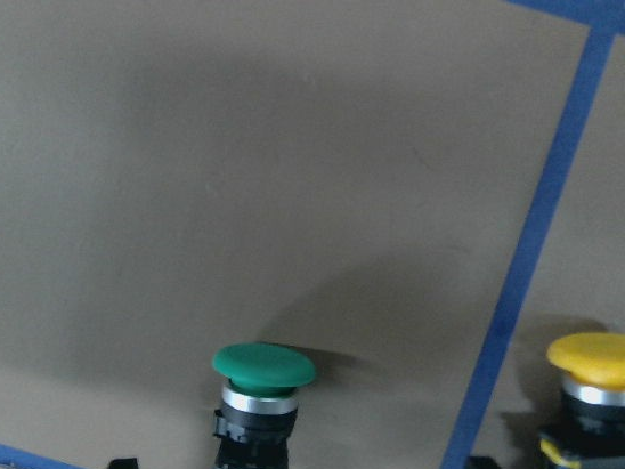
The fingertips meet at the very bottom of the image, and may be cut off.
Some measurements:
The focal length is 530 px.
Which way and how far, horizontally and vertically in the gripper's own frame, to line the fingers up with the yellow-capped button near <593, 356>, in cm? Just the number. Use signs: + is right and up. 10.7, 2.5
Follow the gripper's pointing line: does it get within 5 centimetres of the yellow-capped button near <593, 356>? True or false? false
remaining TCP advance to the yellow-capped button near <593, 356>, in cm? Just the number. 3.2
